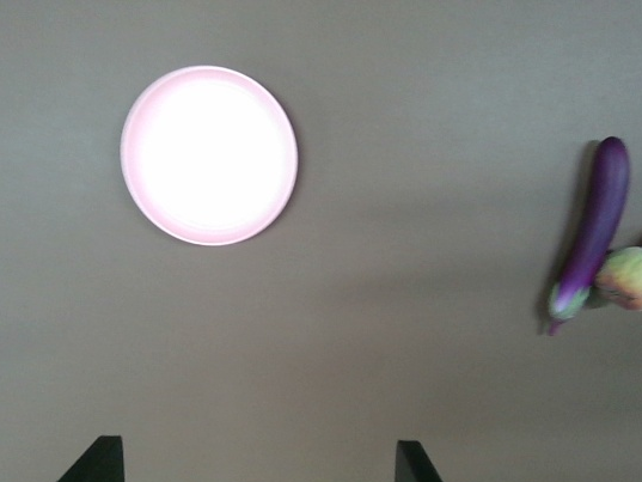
With the camera turning leftward, would whatever is at the centre of the current view leave the shot later or earlier than the pale pink plate at (207, 138)?

earlier

For someone behind the camera facing the same way, is the purple eggplant on their right-hand side?

yes

